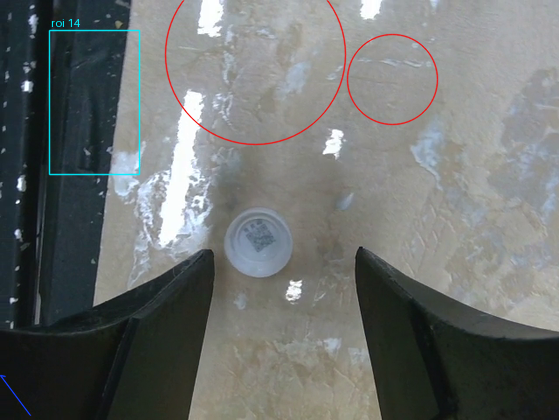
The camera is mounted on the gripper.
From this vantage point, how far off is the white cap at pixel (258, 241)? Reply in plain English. 16.7cm or so.
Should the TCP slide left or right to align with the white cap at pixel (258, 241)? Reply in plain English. My answer: left.
